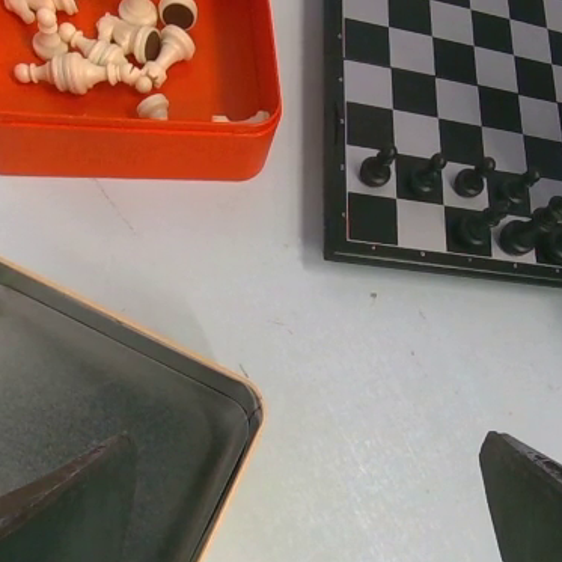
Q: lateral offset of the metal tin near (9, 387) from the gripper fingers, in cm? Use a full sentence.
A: Centering the tool tip on the metal tin near (9, 387) calls for a sideways translation of 16.5 cm to the left.
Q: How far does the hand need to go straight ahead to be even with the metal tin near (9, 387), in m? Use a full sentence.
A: Projected onto the approach axis, the distance from the fingertips to the metal tin near (9, 387) comes to 0.113 m.
